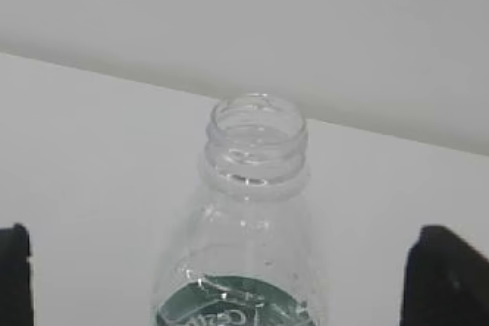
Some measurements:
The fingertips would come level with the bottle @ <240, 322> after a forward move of 8.1 centimeters.
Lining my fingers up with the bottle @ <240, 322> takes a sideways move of 0.9 centimeters to the right.
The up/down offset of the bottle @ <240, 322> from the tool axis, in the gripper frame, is 8.7 centimeters down.
